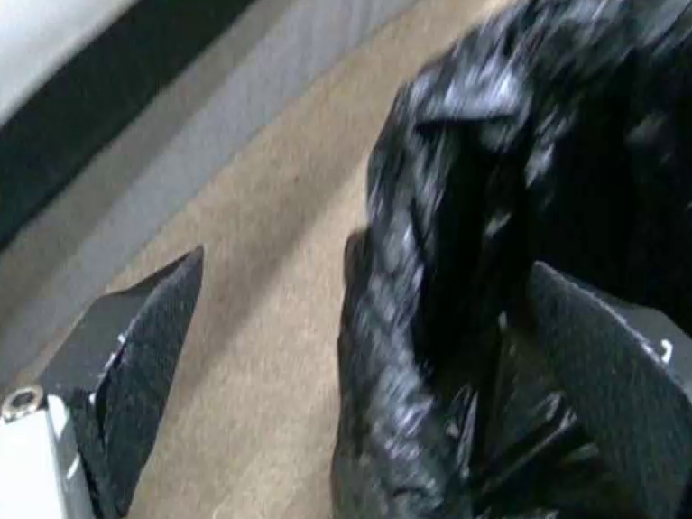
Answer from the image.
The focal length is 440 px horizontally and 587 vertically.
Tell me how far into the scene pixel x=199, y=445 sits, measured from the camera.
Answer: 39.1 centimetres
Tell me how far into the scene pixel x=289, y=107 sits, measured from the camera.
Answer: 51.6 centimetres
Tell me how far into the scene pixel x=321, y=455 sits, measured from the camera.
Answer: 39.2 centimetres
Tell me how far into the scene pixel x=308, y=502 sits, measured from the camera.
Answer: 37.6 centimetres
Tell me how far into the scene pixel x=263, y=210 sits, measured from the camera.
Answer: 47.9 centimetres
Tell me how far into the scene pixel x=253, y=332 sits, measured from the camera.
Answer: 43.1 centimetres
